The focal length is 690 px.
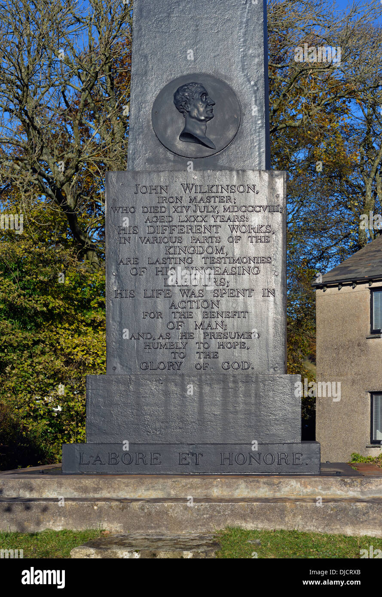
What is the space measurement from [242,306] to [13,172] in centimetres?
1321

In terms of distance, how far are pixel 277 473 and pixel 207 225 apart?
2.93 metres

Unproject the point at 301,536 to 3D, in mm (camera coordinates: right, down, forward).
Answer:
(1015, 2193, 6324)

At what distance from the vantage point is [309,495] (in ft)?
22.7

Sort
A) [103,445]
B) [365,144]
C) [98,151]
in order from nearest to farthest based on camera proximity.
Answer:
[103,445] < [98,151] < [365,144]

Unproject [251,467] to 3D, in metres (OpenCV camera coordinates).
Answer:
(0.66, 1.83, 7.45)

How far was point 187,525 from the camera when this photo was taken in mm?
6504

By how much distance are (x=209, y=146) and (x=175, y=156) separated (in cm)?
44

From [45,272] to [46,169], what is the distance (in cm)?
404

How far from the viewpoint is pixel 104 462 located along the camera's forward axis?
24.8 feet

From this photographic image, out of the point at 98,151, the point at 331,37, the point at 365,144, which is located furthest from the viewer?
the point at 365,144

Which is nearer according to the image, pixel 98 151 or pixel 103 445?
pixel 103 445

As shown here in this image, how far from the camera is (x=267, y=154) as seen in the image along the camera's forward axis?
8.45m

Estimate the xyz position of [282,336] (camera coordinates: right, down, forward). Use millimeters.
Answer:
(1048, 433, 7891)

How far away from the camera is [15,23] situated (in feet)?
62.3

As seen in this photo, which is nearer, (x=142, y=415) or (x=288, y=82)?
(x=142, y=415)

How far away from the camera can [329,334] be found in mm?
22109

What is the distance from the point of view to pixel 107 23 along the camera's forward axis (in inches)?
813

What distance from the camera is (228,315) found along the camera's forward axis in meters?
7.93

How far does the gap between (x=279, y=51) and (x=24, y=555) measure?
68.8 ft

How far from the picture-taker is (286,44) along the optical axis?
2280 cm

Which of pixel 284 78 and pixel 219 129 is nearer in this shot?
pixel 219 129

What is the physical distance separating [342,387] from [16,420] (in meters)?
10.0
